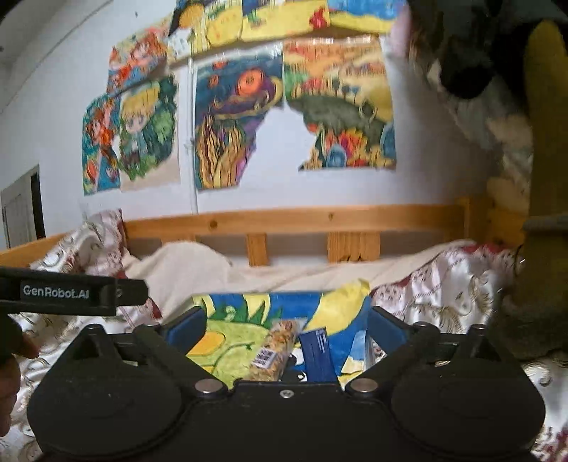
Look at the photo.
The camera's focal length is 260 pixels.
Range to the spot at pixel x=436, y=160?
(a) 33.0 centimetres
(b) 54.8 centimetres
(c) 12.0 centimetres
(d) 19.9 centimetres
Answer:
(b)
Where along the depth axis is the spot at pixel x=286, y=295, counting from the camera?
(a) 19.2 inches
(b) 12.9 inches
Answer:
(a)
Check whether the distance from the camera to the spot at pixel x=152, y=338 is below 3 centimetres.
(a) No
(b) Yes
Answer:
(a)
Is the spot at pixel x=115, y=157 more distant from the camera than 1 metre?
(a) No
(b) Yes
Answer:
(a)
